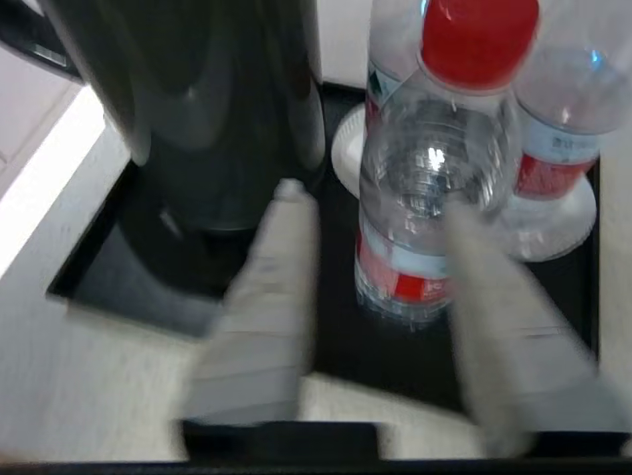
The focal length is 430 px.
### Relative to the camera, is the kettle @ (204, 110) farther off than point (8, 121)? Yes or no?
no

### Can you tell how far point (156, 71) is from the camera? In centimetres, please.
20.4 cm

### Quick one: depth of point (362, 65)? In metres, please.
0.397 m

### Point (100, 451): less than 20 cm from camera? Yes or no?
no

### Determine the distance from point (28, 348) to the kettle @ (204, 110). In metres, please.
0.209 m

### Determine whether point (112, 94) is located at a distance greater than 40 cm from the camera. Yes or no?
no

